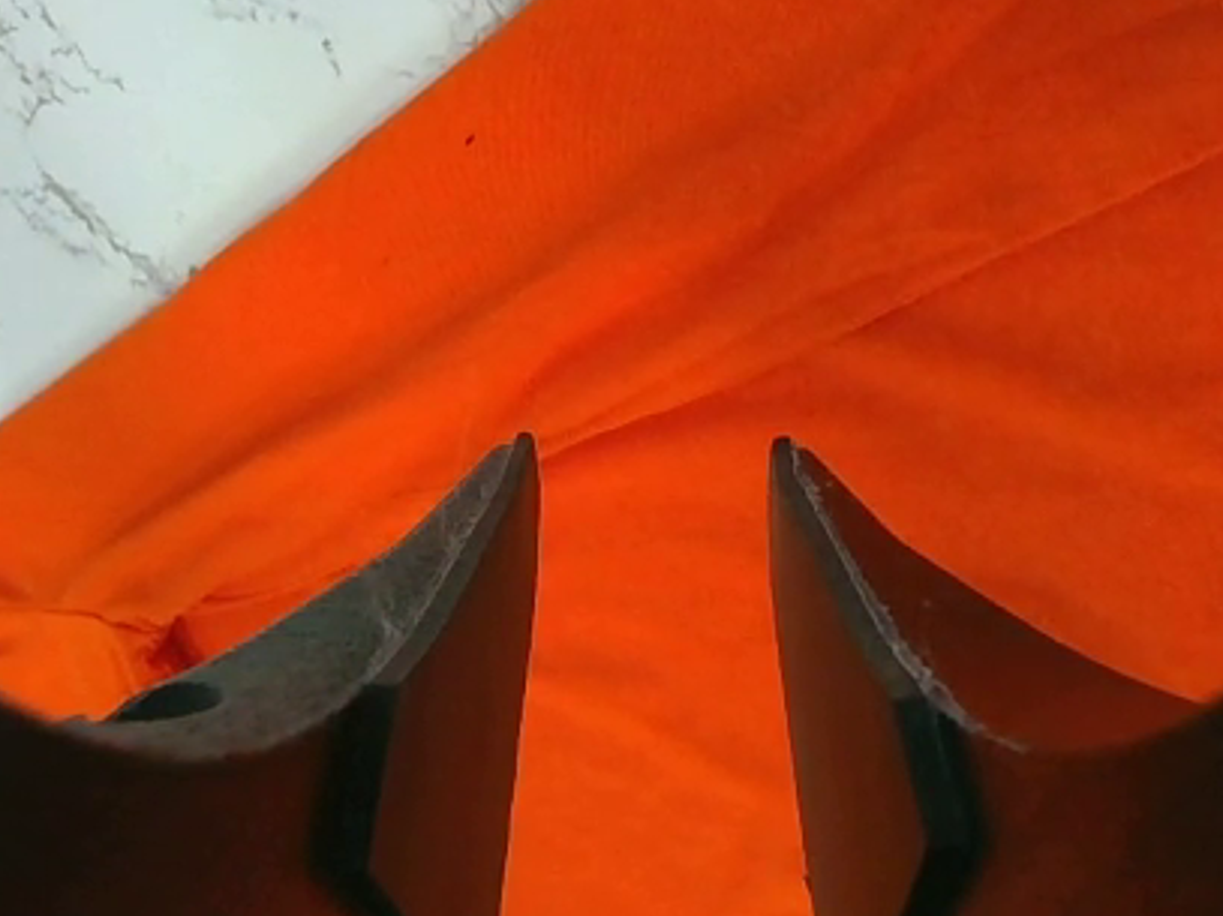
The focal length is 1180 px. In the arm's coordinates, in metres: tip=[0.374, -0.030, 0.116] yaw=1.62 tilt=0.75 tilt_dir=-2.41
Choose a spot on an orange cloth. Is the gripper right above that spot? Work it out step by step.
Orange cloth: pixel (911, 187)
Where the gripper would land: (907, 281)
Gap right in the picture: about -0.001 m
Gap up in the picture: about 0.019 m
Picture right, in the arm's axes = (cos(yaw), sin(yaw)) = (cos(1.62), sin(1.62)) = (-0.049, 0.999)
Picture up, in the arm's axes = (-sin(yaw), cos(yaw)) = (-0.999, -0.049)
Move = gap right * picture right + gap up * picture up = -0.001 * (-0.049, 0.999) + 0.019 * (-0.999, -0.049) = (-0.019, -0.002) m
Goal = tip + move = (0.374, -0.030) + (-0.019, -0.002) = (0.355, -0.032) m
Length of the move = sqrt((-0.019)^2 + (-0.002)^2) = 0.019 m
Lined up (within 0.02 m)? 0.019 < 0.02, so yes
